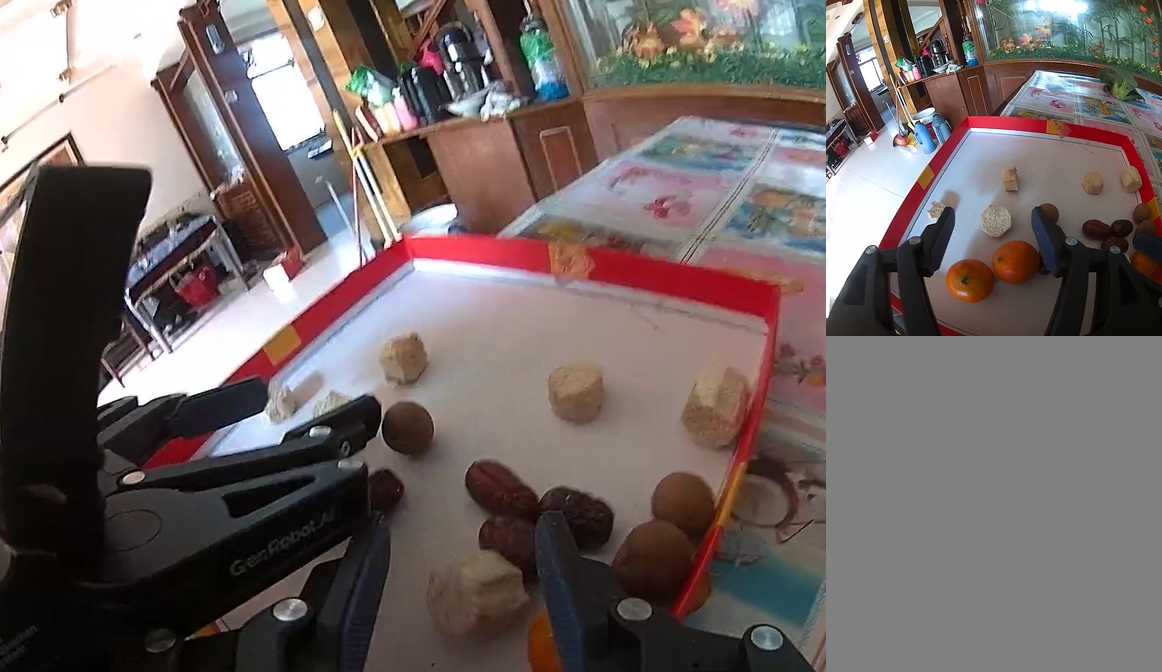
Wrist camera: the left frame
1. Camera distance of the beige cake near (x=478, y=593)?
roughly 10.9 centimeters
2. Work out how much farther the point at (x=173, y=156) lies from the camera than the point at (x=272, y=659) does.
roughly 396.9 centimeters
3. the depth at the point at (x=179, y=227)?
roughly 346.3 centimeters
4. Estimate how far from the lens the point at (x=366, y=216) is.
roughly 220.9 centimeters
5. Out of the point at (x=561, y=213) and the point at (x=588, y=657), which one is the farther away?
the point at (x=561, y=213)
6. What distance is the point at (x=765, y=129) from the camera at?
roughly 42.3 centimeters
